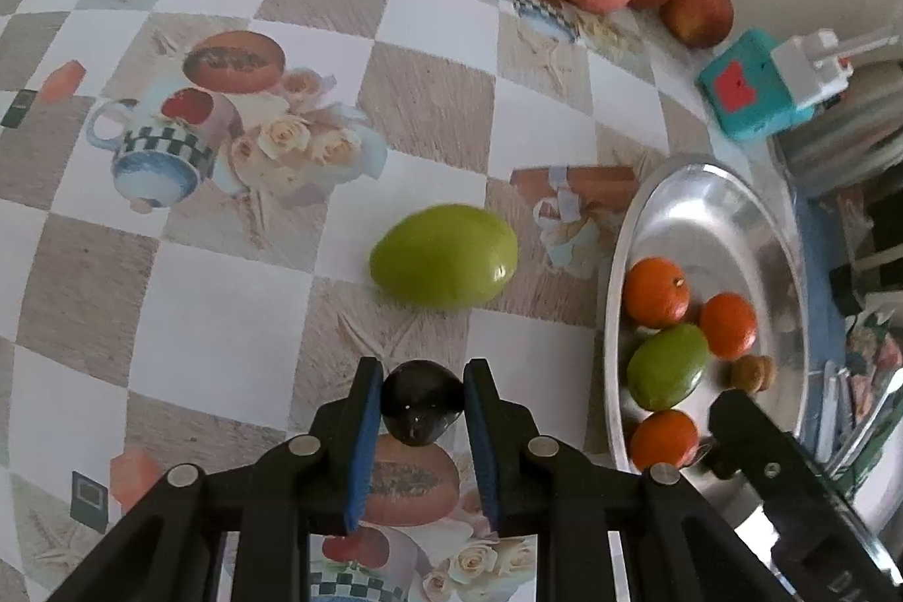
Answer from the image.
If the picture loses rows of pixels from its top, does the green mango outlast the small dark round fruit at [420, 406]? Return JSON.

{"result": "no"}

With y measured upward from the image's bottom edge, is the y of the green mango greater than the y of the small dark round fruit at [420, 406]? Return JSON.

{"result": "yes"}

